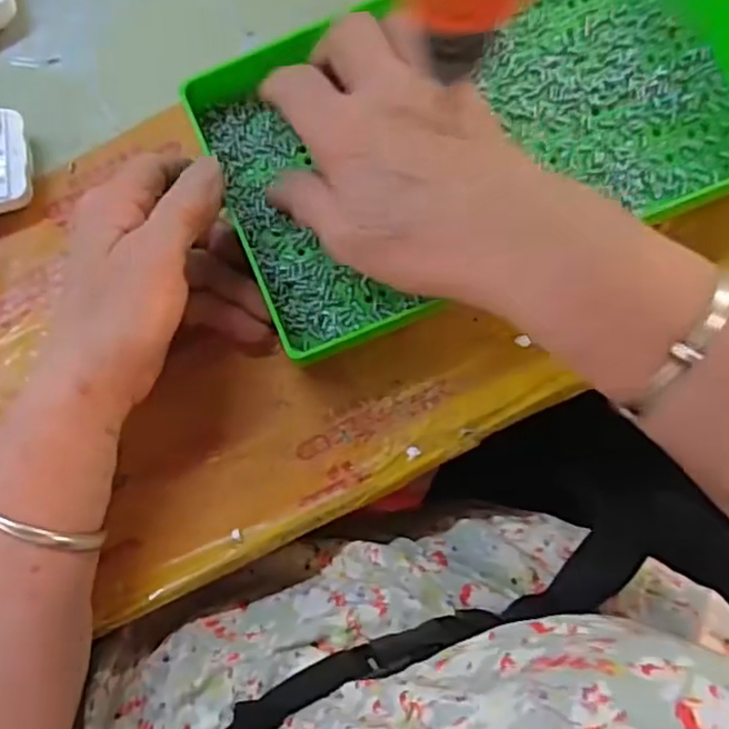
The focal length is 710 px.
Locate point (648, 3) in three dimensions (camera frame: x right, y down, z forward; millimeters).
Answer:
(131, -171, 388)

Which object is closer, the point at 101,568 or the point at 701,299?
the point at 701,299

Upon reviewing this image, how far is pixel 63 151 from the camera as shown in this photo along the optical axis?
14.81 inches

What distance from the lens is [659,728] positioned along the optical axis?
0.188 m

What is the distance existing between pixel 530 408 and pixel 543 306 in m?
0.083

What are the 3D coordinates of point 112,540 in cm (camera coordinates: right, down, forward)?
(-12.5, 8.7, 33.0)

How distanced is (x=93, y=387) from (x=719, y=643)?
1.057 feet

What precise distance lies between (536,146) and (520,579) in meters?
0.206

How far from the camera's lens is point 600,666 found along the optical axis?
0.212m

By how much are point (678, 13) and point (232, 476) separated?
307 mm

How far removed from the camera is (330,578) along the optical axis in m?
0.350

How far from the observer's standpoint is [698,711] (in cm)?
19.1

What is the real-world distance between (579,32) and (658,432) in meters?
0.205

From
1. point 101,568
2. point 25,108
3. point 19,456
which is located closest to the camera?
point 19,456

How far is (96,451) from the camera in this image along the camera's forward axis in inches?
11.37

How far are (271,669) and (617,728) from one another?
0.507 feet

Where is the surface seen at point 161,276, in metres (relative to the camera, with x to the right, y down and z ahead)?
(-0.085, -0.036, 0.290)

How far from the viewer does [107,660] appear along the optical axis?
331 mm

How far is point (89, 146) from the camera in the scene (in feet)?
1.241

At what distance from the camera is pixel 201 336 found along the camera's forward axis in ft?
1.172

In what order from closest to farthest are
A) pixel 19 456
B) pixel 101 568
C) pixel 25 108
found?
1. pixel 19 456
2. pixel 101 568
3. pixel 25 108

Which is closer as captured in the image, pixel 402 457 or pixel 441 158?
pixel 441 158

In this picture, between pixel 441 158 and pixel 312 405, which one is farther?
pixel 312 405
